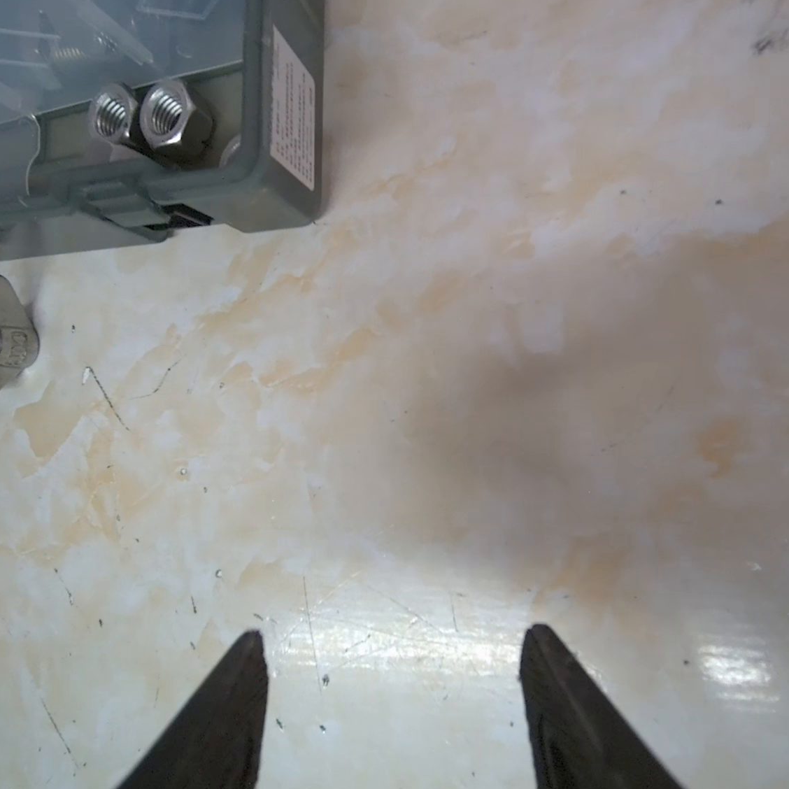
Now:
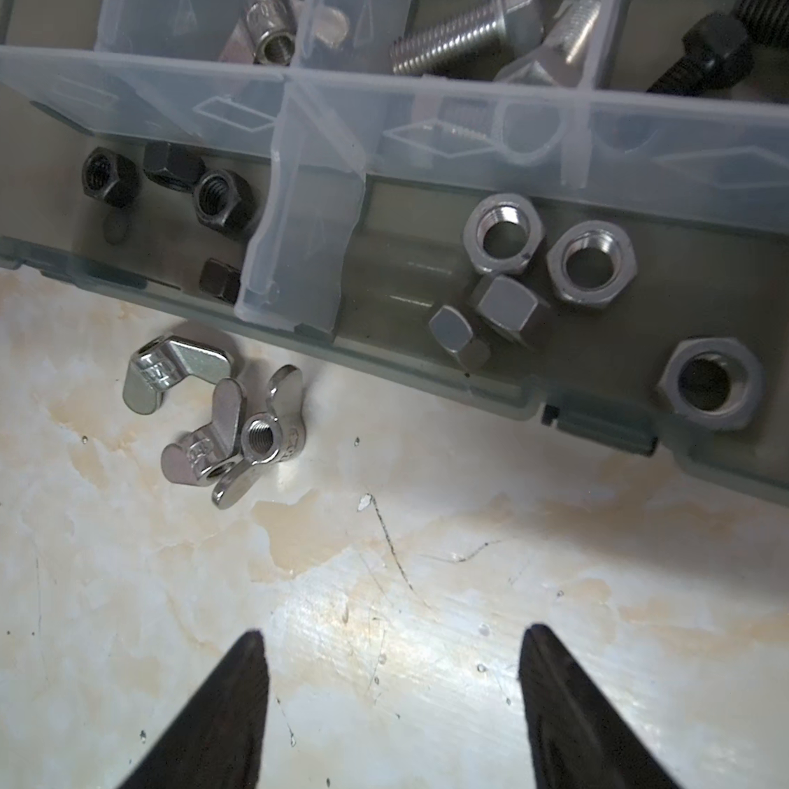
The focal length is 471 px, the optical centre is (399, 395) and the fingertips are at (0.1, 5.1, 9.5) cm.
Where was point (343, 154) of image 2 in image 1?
out of view
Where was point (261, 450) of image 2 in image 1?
out of view
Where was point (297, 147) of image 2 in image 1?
out of view
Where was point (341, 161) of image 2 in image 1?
out of view
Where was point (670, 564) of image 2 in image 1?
[283, 326]
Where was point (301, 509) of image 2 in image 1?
[46, 401]
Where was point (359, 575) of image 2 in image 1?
[92, 436]
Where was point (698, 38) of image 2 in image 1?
out of view
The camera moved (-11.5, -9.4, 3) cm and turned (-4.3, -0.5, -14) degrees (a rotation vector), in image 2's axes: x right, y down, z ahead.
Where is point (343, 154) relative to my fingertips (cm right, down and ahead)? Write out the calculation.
In image 1: out of view, so can't triangulate
Estimated depth ≈ 15.1 cm
Right of the camera ≈ -1.8 cm
Down from the camera ≈ -7.2 cm
Offset = (right, down, depth) − fingertips = (-1.8, -7.2, 15.1) − (0.1, 5.1, 9.5) = (-1.9, -12.3, 5.6) cm
Is that point where the fingertips would close? no
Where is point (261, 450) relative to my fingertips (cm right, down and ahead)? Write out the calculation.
In image 1: out of view, so can't triangulate
Estimated depth ≈ 17.4 cm
Right of the camera = (x − centre x) × depth ÷ focal length = (261 − 399) × 17.4 ÷ 471 = -5.1 cm
Down from the camera = (y − centre y) × depth ÷ focal length = (450 − 395) × 17.4 ÷ 471 = 2.0 cm
Offset = (right, down, depth) − fingertips = (-5.1, 2.0, 17.4) − (0.1, 5.1, 9.5) = (-5.2, -3.1, 7.9) cm
Is that point where the fingertips would close? no
